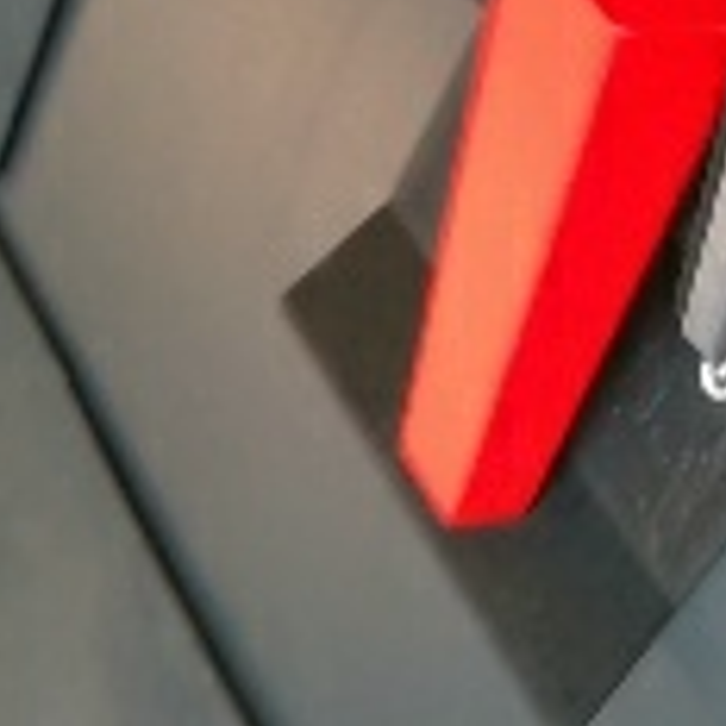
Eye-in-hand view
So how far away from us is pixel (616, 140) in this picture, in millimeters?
141
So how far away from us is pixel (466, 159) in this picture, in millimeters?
172
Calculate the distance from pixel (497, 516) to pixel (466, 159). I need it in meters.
0.104
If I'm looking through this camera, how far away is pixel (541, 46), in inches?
5.4
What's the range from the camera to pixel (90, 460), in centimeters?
39.1
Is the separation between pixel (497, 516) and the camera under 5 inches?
no
